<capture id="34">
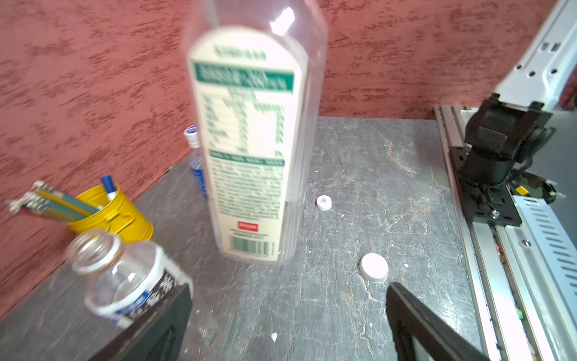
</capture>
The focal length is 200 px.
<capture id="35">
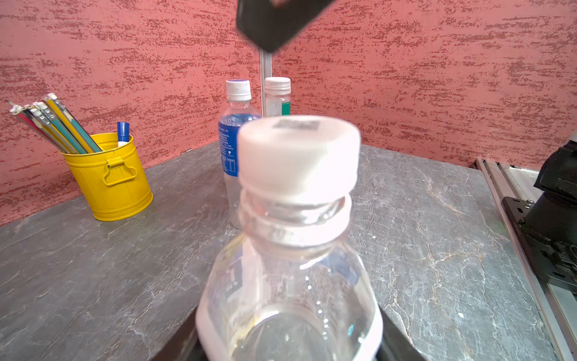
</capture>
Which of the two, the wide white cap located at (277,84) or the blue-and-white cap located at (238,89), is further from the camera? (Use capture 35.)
the wide white cap
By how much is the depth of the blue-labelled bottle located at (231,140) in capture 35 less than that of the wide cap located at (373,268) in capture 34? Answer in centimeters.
4.5 cm
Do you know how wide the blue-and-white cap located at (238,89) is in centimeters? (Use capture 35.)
3.0 cm
